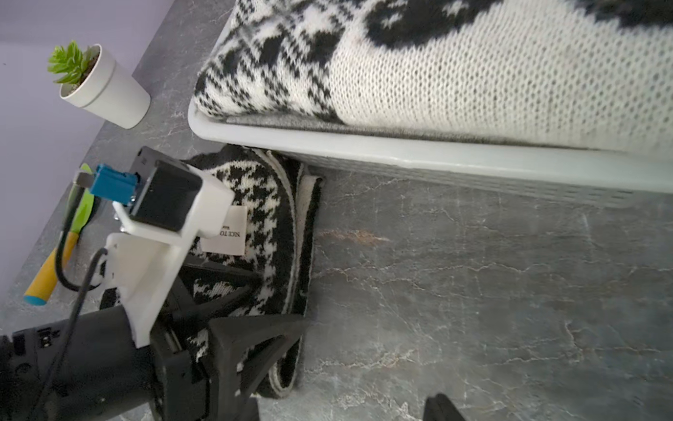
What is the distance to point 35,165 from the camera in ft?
1.789

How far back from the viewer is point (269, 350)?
0.205 metres

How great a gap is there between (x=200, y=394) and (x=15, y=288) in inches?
21.60

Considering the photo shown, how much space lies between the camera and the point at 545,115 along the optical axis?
0.408 feet

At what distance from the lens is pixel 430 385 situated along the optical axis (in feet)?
0.694

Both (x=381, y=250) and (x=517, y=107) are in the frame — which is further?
(x=381, y=250)

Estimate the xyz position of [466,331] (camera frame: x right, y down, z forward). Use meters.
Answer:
(0.087, 0.076, 0.215)

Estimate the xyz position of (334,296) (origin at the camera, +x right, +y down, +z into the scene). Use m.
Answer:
(-0.002, 0.067, 0.266)

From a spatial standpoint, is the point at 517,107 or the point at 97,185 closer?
the point at 517,107

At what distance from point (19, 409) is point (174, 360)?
6.6 cm

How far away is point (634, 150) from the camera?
0.383 feet

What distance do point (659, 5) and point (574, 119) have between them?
0.037 metres

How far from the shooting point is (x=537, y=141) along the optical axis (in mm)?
136

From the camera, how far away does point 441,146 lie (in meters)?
0.162

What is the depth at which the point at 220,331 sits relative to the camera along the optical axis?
0.600 feet

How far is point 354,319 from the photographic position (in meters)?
0.251

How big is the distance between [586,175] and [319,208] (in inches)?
8.31

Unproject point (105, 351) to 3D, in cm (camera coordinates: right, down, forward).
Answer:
(-12.3, 7.0, 17.0)

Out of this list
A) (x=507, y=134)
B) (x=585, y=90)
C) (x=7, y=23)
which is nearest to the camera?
(x=585, y=90)

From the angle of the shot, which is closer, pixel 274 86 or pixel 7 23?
pixel 274 86

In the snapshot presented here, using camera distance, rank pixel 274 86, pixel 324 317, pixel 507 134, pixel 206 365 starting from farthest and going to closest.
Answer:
pixel 324 317 → pixel 274 86 → pixel 206 365 → pixel 507 134

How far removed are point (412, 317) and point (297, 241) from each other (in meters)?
0.105
